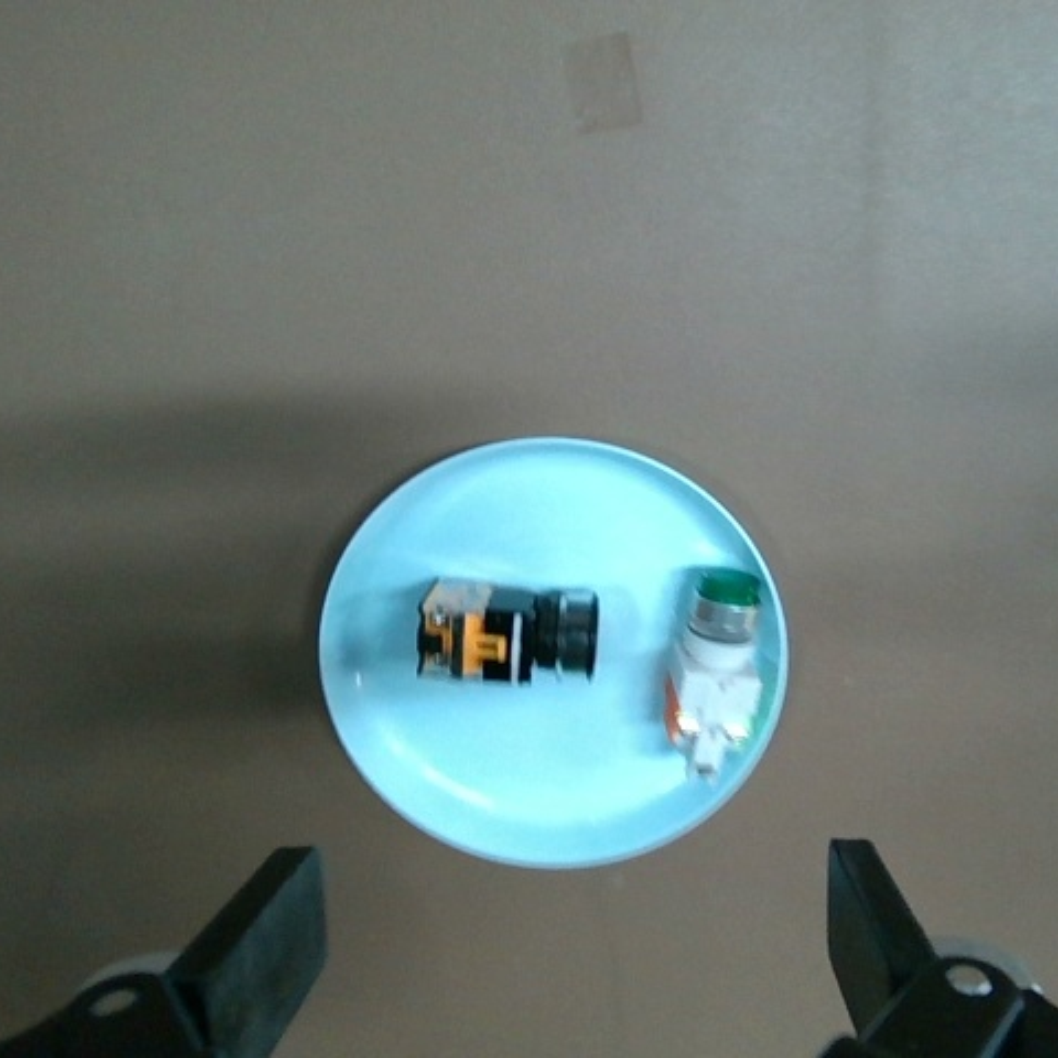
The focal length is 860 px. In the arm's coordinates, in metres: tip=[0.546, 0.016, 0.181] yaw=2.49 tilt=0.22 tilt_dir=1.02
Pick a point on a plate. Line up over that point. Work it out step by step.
Plate: pixel (552, 770)
Spot straight below the gripper: (597, 553)
Error right in the picture ≈ -0.023 m
Error up in the picture ≈ -0.098 m
Picture right, in the arm's axes = (cos(yaw), sin(yaw)) = (cos(2.49), sin(2.49)) = (-0.795, 0.606)
Picture up, in the arm's axes = (-sin(yaw), cos(yaw)) = (-0.606, -0.795)
Move = error right * picture right + error up * picture up = -0.023 * (-0.795, 0.606) + (-0.098) * (-0.606, -0.795) = (0.078, 0.064) m
Target = tip + move = (0.546, 0.016) + (0.078, 0.064) = (0.624, 0.080) m
Distance to move = sqrt(0.078^2 + 0.064^2) = 0.101 m
Already lined up (within 0.02 m)? 0.101 >= 0.02, so no
